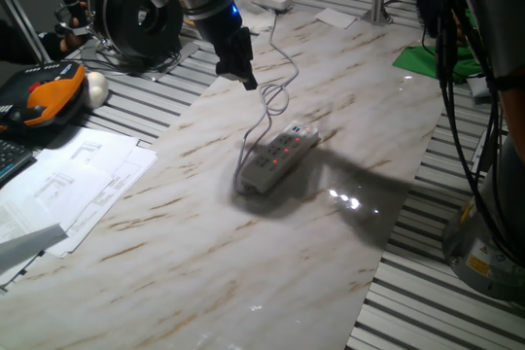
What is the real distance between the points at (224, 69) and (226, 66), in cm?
0.6
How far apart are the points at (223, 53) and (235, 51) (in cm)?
2.7
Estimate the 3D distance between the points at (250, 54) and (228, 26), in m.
0.104
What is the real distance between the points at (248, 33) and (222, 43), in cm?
9.6
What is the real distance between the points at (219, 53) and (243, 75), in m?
0.060
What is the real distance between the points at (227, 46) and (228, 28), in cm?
3.2
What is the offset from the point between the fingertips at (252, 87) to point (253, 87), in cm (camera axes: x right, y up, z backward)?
0.3, -0.4, 1.2
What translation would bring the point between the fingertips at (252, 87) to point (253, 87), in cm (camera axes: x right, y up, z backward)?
0.4, -0.3, 1.4
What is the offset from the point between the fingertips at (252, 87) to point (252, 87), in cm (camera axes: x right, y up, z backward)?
0.2, -0.3, 1.6
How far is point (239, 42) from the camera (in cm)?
78.5
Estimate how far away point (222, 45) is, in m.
0.742
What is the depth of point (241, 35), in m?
0.781
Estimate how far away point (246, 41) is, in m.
0.821
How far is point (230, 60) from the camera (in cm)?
77.7
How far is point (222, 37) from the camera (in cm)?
73.2
